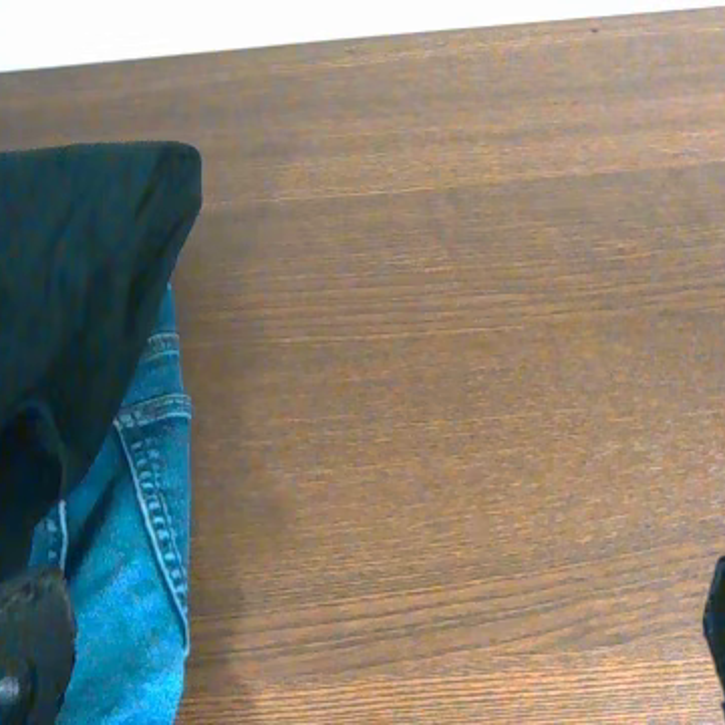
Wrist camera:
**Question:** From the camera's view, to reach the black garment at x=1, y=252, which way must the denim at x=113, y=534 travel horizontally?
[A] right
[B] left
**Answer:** B

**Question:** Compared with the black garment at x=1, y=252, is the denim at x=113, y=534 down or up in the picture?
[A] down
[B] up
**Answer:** A

